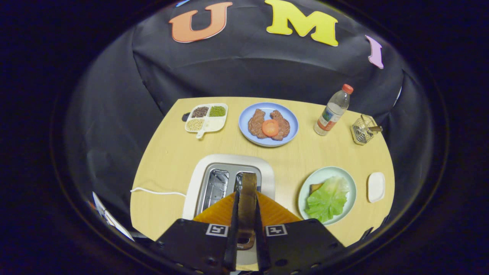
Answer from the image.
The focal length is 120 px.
[request] From this photo, how wide is the blue plate at (244, 114)?
[reply] 21.2 centimetres or so.
[request] From the pale green plate at (345, 177), how far is the blue plate at (244, 114)?
[reply] I get 43.2 centimetres.
[request] Please report the distance between the lens and the blue plate at (244, 114).
[reply] About 44.0 centimetres.
[request] Now determine: the leafy greens or the white toaster, which is farther from the camera?
[reply] The leafy greens.
